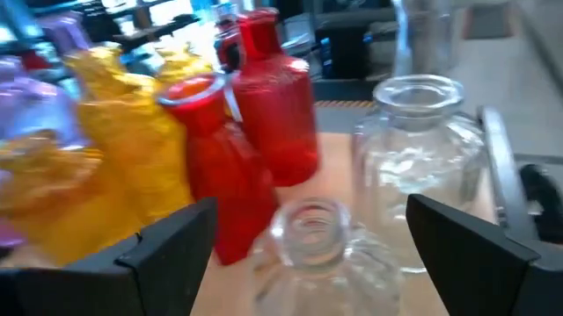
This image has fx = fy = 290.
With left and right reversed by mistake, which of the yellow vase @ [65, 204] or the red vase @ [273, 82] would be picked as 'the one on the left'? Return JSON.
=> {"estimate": "the red vase"}
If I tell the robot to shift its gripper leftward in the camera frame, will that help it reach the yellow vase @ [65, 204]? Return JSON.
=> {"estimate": "yes"}
